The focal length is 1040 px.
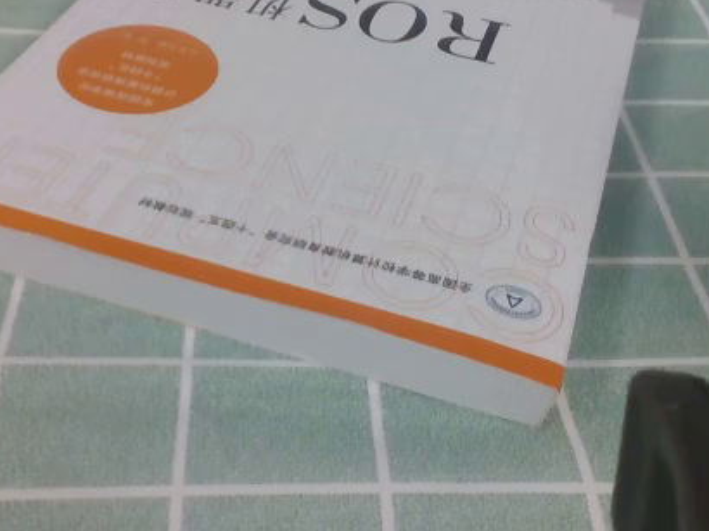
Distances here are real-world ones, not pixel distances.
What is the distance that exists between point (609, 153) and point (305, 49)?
105 mm

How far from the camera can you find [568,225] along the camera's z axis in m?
0.295

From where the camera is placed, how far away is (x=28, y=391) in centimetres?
26.4

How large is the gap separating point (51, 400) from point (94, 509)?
0.113 feet

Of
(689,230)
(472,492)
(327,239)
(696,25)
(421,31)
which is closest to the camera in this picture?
(472,492)

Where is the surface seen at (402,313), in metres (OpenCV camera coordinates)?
(0.012, 0.012, 0.266)

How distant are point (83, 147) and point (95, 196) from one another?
2.2 cm

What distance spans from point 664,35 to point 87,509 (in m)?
0.281

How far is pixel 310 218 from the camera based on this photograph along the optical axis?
28.8 centimetres

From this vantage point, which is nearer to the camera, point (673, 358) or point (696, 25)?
point (673, 358)

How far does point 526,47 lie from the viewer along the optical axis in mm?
360

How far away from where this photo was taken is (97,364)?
0.272 m

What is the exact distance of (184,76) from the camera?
0.331 meters

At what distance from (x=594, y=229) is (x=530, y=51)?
8.9cm

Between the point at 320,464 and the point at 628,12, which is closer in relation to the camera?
the point at 320,464

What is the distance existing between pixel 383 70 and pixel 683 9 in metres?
0.146

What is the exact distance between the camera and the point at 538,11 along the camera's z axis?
0.378m

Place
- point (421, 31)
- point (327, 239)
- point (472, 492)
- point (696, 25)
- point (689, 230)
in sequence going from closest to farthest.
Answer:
point (472, 492), point (327, 239), point (689, 230), point (421, 31), point (696, 25)

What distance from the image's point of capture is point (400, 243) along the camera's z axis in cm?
28.4

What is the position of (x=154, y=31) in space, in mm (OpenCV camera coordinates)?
(-67, -79, 349)

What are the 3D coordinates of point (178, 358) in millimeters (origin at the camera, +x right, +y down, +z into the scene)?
(-46, 25, 275)

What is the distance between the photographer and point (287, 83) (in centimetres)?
33.3

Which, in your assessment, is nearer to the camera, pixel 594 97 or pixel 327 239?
pixel 327 239
